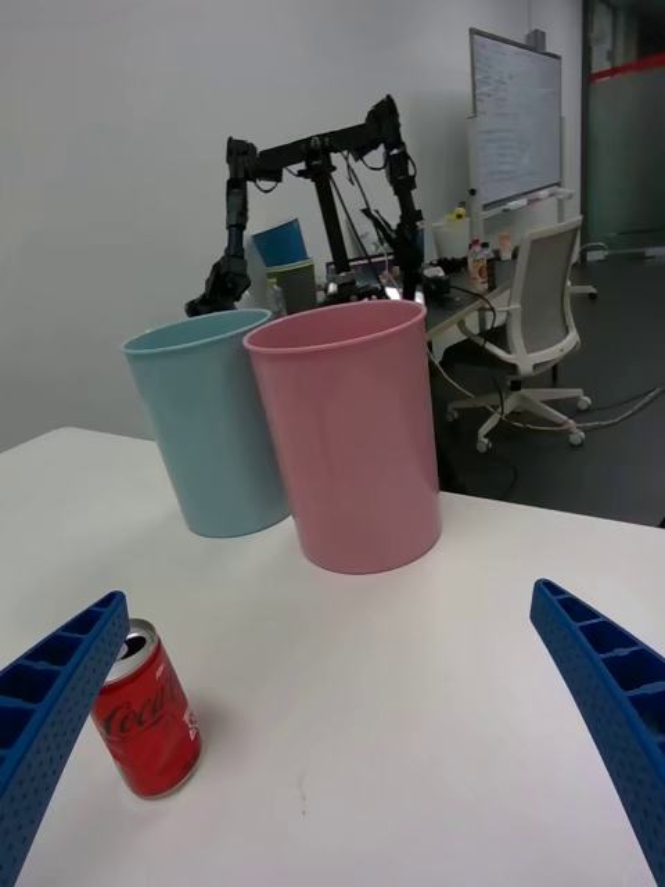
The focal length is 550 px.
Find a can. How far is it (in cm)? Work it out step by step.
Location: (147, 728)
Edge pixels: (99, 730), (183, 691)
Size in pixels = √((183 − 99)² + (730 − 691)²) = 93 px
Actual size ≈ 5.3 cm
Depth = focal length × actual size / size in pixels = 550 × 5.3 / 93 = 31.3 cm
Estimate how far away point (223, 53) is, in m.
1.93
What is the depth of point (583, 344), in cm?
366.2
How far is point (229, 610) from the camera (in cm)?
49.7
